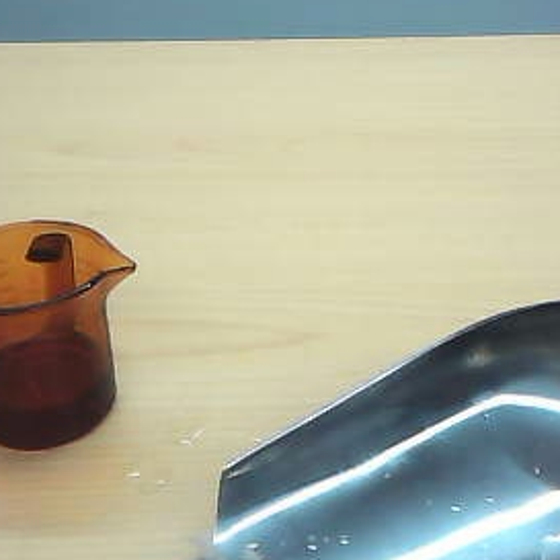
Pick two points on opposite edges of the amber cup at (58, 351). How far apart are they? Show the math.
Actual span ≈ 8.1 cm
Edge pixels: (3, 223), (93, 430)
Span in pixels = √((93 − 3)² + (430 − 223)²) = 226 px
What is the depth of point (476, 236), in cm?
45.0
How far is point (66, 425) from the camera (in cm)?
32.2
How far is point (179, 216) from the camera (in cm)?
47.0
